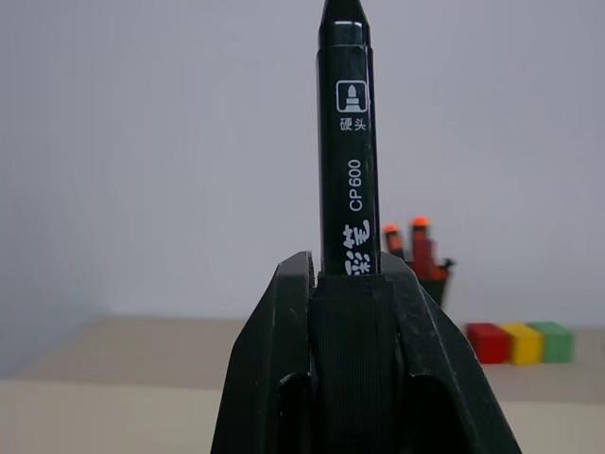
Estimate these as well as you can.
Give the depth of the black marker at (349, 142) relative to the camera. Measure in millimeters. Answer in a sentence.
Seen from the camera, the black marker at (349, 142) lies at a depth of 82 mm.
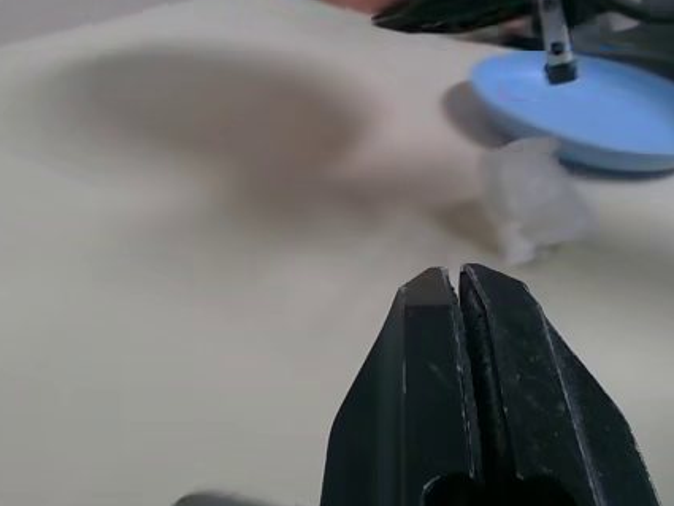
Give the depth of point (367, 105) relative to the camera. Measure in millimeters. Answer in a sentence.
Seen from the camera, point (367, 105) lies at a depth of 448 mm.
